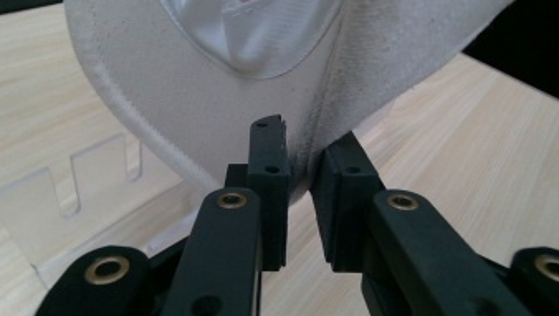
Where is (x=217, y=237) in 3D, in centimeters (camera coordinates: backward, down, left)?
(-6.4, 1.4, 1.1)

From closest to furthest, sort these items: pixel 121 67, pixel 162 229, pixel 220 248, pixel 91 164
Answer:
pixel 220 248 → pixel 121 67 → pixel 91 164 → pixel 162 229

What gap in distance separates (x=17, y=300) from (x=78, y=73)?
20.4cm

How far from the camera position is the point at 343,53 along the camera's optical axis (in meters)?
0.087

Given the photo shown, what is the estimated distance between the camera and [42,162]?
24.4cm

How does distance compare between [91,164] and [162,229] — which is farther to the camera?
[162,229]

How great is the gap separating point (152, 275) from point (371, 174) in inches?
1.99

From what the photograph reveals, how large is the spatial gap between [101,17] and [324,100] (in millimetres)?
110

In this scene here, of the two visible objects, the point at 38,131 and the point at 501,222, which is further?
the point at 501,222

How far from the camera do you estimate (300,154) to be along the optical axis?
0.102 m

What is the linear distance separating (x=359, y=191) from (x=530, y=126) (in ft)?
1.316

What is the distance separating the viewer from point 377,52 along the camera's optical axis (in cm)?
8.7

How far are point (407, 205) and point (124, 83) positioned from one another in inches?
5.13

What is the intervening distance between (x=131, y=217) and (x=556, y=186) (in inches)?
14.16

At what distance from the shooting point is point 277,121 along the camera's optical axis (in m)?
0.117

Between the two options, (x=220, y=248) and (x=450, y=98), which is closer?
(x=220, y=248)

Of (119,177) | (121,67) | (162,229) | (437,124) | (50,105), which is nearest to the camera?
(121,67)

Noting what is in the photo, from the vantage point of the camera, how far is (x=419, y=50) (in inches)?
3.51

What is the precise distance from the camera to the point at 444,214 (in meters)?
0.279

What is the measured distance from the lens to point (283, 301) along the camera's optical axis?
0.688 feet

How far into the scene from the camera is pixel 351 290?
22.2 cm

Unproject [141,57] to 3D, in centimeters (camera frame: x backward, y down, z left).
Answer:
(-15.8, -4.5, 6.2)

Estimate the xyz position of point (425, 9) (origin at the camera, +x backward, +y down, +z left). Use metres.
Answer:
(-0.084, -0.035, -0.034)
